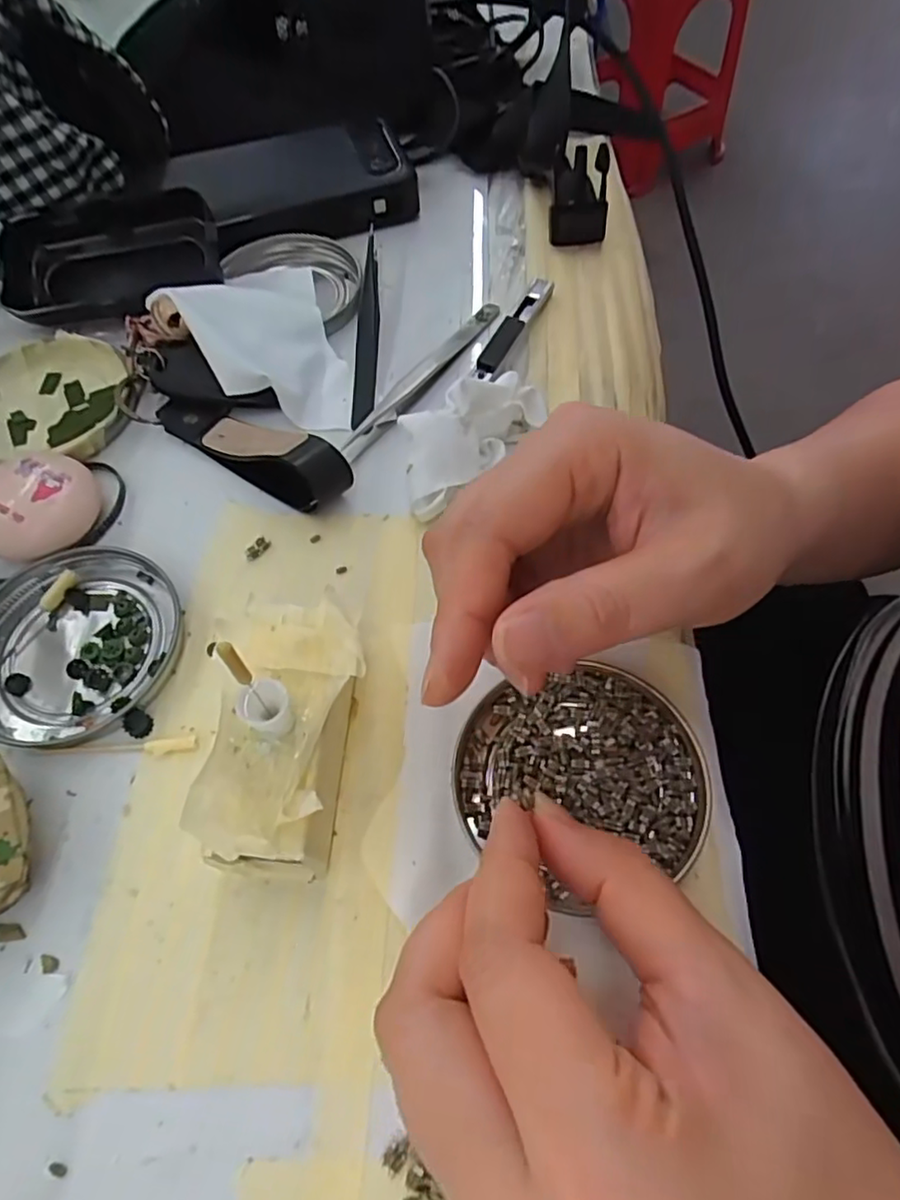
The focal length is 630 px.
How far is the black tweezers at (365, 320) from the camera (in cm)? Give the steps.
Edges: (374, 233), (362, 423)
True span across the line of sight ≈ 9.6 cm
Span in pixels = sqrt((374 - 362)^2 + (423 - 233)^2) = 190 px
Distance = focal length * true span / span in pixels = 630 * 9.6 / 190 = 31.8 cm
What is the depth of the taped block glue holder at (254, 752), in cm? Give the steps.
Edges: (293, 603), (248, 861)
True span across the line of sight ≈ 8.3 cm
Span in pixels = sqrt((293 - 248)^2 + (861 - 603)^2) = 262 px
Distance = focal length * true span / span in pixels = 630 * 8.3 / 262 = 20.0 cm
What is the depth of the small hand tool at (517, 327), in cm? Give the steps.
Edges: (546, 280), (478, 378)
True span across the line of sight ≈ 5.8 cm
Span in pixels = sqrt((546 - 478)^2 + (378 - 280)^2) = 119 px
Distance = focal length * true span / span in pixels = 630 * 5.8 / 119 = 30.7 cm
